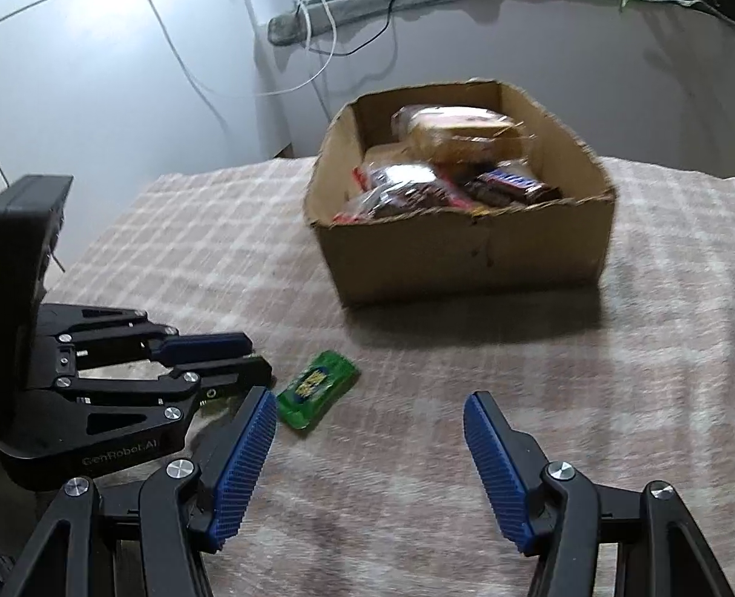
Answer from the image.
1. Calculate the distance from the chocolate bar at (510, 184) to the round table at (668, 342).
5.7 inches
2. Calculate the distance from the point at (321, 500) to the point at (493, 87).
15.0 inches
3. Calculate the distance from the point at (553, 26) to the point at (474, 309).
24.1 inches
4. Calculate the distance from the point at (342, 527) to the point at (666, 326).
7.5 inches
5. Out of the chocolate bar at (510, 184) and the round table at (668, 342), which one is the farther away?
the chocolate bar
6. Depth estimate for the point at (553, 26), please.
18.2 inches
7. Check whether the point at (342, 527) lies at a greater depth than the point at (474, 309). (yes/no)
no
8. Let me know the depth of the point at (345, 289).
7.9 inches
